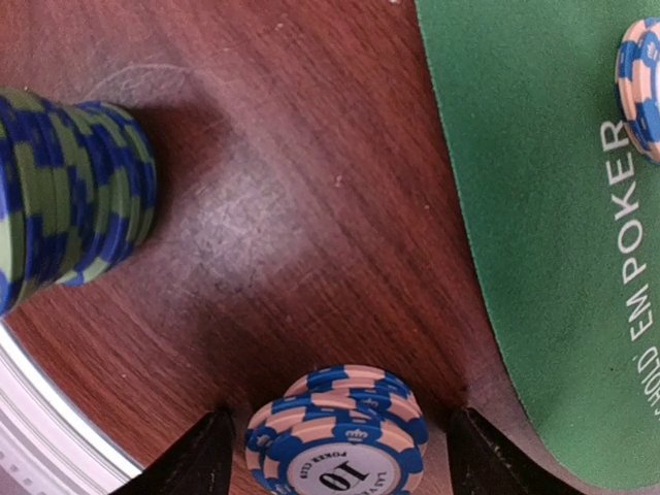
[request] Along the viewing direction, how far away is the point at (301,48)? In centimetres, please. Digits only.
[reply] 6.6
[request] How far does the point at (243,179) lie from the point of view of this shot? In centimetres, please. Digits only.
[reply] 7.3
[request] How far does the camera sit from the point at (616,263)? In centimetres, please. Digits only.
[reply] 7.5
[request] Say the depth of the point at (411,354). In centimetres, please. Digits only.
[reply] 8.5
[request] Give me the depth of the point at (585,70). In centimetres, please. Digits only.
[reply] 6.2
[request] Looking at this photo, what's the depth of the point at (146,194)? In centimetres, please. Digits only.
[reply] 6.7
